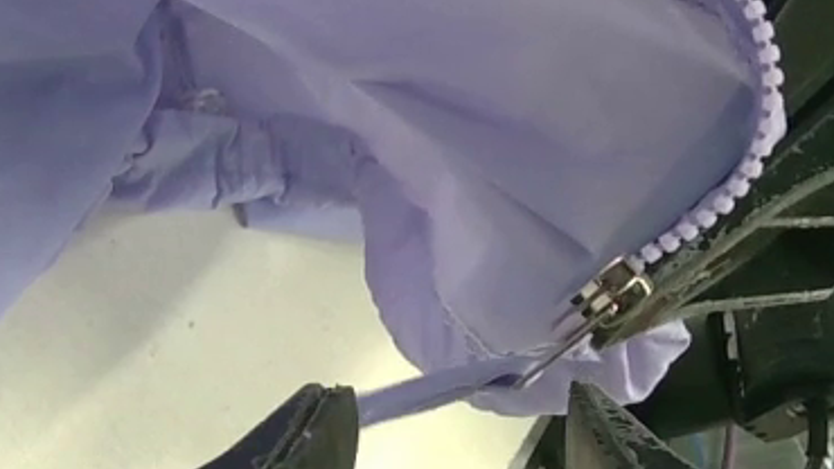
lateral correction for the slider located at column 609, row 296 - right: 1.0 inches
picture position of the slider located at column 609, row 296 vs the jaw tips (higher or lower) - higher
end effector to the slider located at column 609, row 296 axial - 0.6 inches
